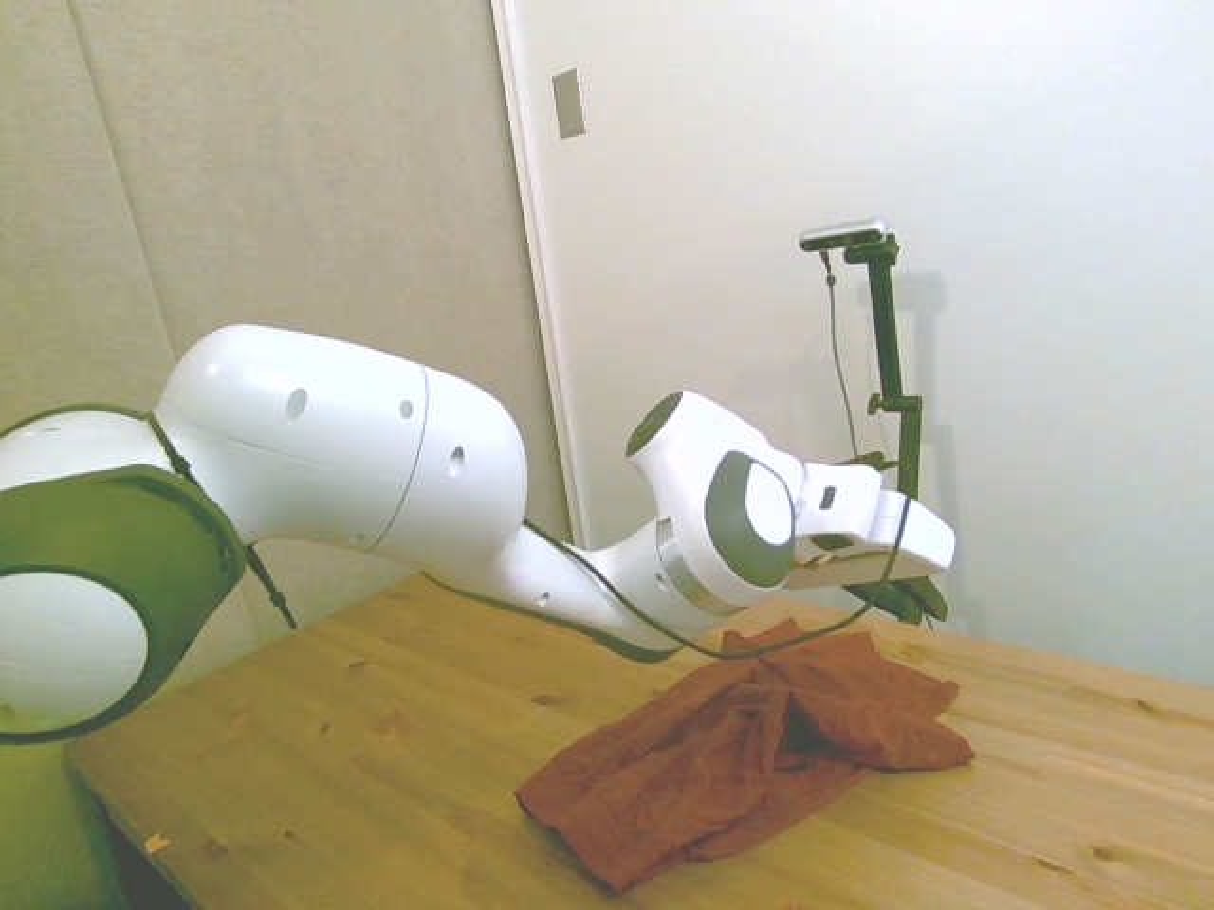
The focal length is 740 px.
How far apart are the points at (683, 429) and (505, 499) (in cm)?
14.6
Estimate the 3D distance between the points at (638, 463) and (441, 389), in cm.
17.8
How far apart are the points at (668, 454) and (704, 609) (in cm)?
11.6
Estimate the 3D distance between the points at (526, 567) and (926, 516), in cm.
31.4
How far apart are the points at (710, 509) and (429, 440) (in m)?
0.21
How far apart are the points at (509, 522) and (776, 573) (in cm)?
28.2
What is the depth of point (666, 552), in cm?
52.4
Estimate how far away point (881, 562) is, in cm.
61.1
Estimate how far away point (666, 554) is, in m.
0.52
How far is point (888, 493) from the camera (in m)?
0.58
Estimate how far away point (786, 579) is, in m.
0.71
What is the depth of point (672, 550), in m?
0.52
